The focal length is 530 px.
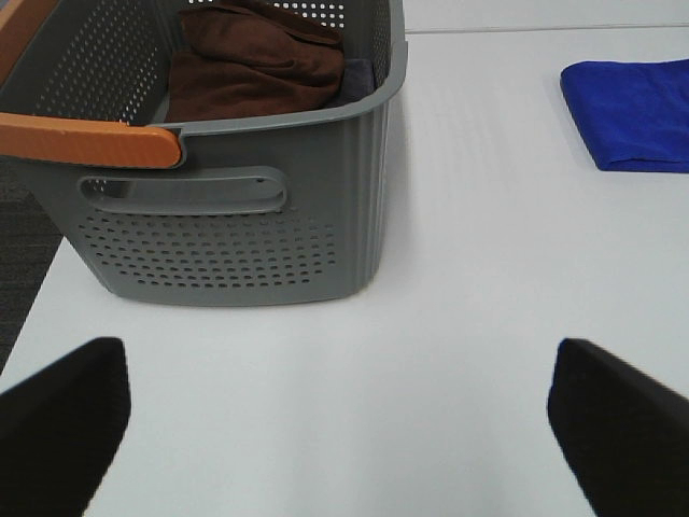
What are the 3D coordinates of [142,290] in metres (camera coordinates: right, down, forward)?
(-0.150, 0.041, 0.400)

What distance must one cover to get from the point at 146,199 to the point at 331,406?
182 millimetres

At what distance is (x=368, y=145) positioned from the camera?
0.924 ft

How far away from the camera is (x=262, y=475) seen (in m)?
0.337

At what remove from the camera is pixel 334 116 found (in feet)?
0.845

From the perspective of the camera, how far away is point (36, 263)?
1.364m

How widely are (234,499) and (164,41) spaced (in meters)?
0.450

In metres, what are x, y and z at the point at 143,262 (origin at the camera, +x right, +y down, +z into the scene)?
(-0.137, 0.019, 0.367)

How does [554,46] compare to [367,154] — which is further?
[554,46]

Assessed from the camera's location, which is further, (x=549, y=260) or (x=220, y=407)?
(x=549, y=260)

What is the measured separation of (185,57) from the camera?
55.2 cm

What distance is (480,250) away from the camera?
0.440 metres

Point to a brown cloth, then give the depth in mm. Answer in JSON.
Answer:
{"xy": [259, 59], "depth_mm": 510}

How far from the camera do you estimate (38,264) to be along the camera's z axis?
53.57 inches

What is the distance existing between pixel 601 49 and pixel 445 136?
23.5cm

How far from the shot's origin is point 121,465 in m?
0.334

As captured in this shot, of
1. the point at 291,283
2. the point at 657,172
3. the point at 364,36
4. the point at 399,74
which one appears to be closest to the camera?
the point at 399,74
